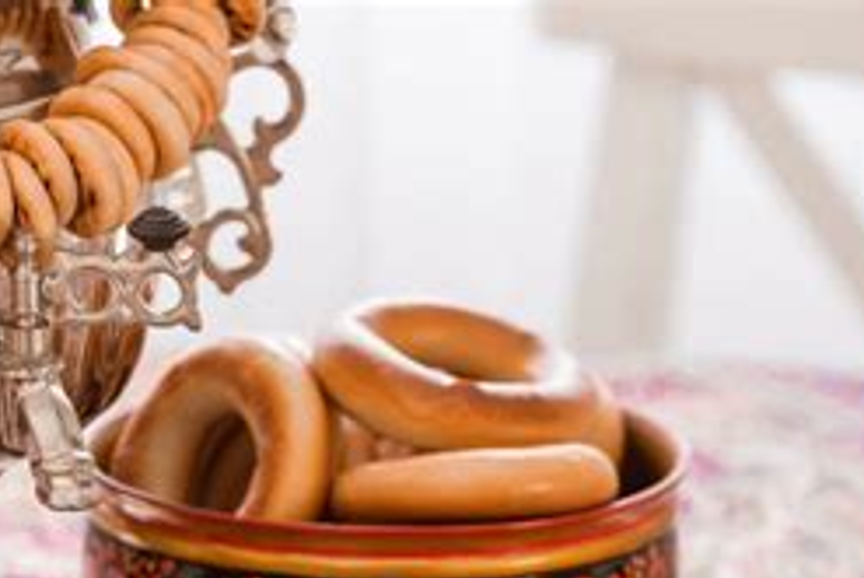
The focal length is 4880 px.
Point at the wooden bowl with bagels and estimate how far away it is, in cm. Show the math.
Position in the image: (393, 499)
Opposite edges: (106, 492), (673, 513)
Size in pixels = sqrt((673 - 106)**2 + (513 - 492)**2) = 567 px
Real size ~ 15.2 cm
Distance from the camera = focal length * real size / size in pixels = 4880 * 15.2 / 567 = 130.8 cm
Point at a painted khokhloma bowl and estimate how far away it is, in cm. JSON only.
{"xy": [400, 576], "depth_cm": 128.5}
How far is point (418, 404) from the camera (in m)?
1.31
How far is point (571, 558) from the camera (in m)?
1.30
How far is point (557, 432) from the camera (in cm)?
132.3
